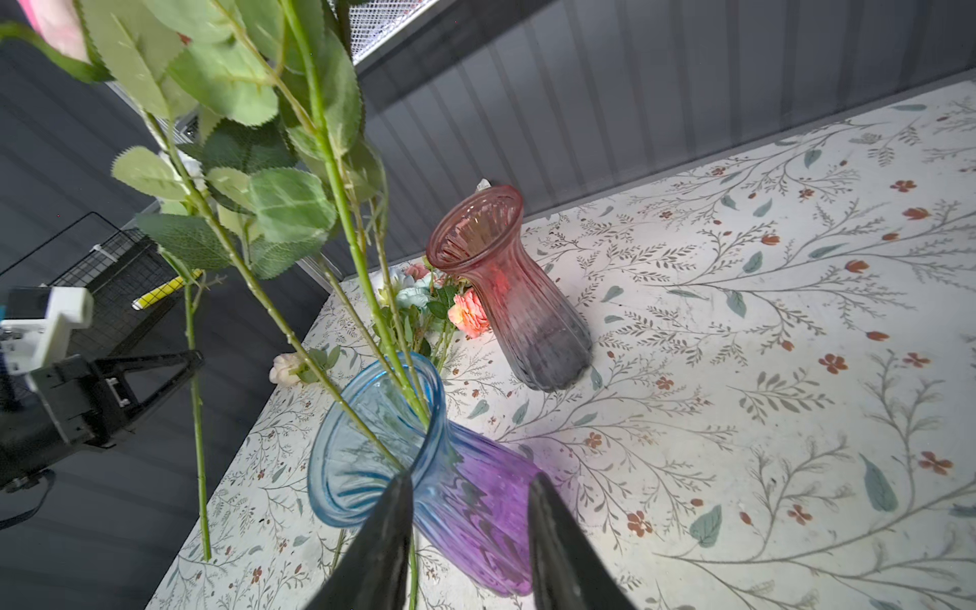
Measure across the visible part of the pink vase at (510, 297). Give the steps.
True size ≈ 21.9 cm
Endpoints: (462, 202), (556, 389)
Size in the image = sqrt((556 - 462)^2 + (389 - 202)^2) = 209 px
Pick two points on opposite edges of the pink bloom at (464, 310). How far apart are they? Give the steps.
True size ≈ 6.6 cm
Endpoints: (457, 295), (477, 336)
Size in the image = sqrt((477 - 457)^2 + (336 - 295)^2) = 46 px
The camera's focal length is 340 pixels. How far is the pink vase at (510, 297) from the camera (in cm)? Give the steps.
Depth = focal length * true size / size in the image = 340 * 21.9 / 209 = 35.6 cm
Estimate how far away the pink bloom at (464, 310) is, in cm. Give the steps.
Depth = focal length * true size / size in the image = 340 * 6.6 / 46 = 48.8 cm
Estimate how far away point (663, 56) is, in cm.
46.2
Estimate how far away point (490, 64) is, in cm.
51.7
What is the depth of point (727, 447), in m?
0.292
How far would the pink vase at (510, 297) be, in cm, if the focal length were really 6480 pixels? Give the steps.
Depth = focal length * true size / size in the image = 6480 * 21.9 / 209 = 679.0 cm
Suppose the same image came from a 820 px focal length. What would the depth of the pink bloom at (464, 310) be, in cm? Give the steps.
Depth = focal length * true size / size in the image = 820 * 6.6 / 46 = 117.7 cm
